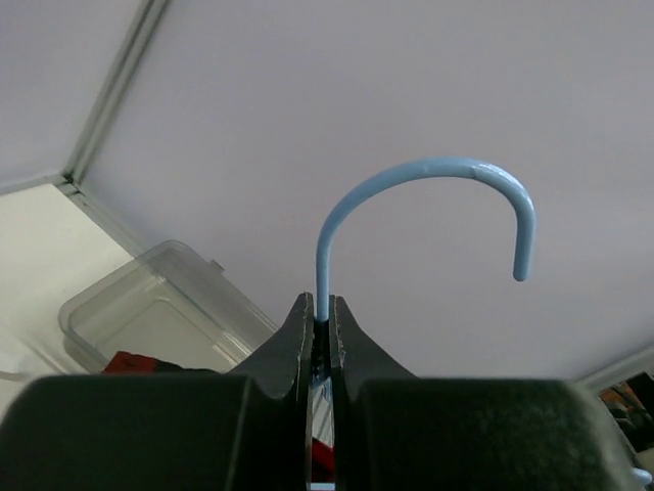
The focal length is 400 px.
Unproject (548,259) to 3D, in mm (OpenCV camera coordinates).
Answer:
(371, 17, 668)

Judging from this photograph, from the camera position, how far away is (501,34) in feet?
1.876

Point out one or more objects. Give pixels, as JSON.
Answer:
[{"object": "hanger", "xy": [439, 165]}]

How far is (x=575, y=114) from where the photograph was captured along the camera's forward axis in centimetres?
58.1

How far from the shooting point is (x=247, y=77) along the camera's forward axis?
2.287 feet

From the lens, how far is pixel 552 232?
25.62 inches

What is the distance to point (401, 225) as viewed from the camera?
0.717 metres

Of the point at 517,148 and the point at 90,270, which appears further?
the point at 90,270

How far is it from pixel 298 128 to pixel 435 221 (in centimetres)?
29.2

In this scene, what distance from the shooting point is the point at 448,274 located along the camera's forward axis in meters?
0.727

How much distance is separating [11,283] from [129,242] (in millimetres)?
242

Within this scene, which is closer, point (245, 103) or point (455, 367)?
point (245, 103)

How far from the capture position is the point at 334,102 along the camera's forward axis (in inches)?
26.43

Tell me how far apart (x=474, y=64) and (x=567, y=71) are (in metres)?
0.129

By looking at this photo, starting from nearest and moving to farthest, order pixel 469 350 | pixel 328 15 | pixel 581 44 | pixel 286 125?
pixel 581 44 → pixel 328 15 → pixel 286 125 → pixel 469 350

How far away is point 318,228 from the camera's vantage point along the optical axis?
0.766m

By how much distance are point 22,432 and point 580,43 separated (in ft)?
2.325

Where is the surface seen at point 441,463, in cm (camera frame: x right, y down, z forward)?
(0.9, 1.6, 3.0)
